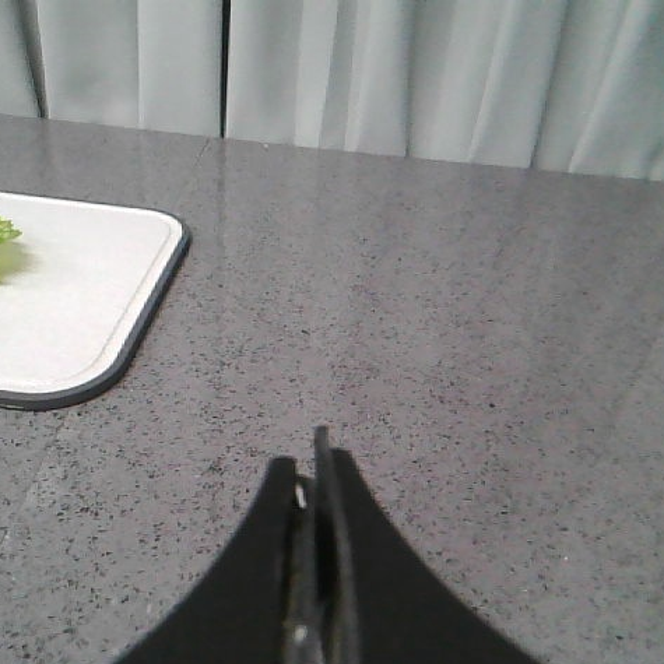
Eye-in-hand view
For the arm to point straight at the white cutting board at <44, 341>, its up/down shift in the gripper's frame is 3.4 in down.
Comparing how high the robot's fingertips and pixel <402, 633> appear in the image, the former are higher.
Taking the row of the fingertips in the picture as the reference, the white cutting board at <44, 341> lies above it.
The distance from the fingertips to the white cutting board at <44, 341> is 13.1 in.
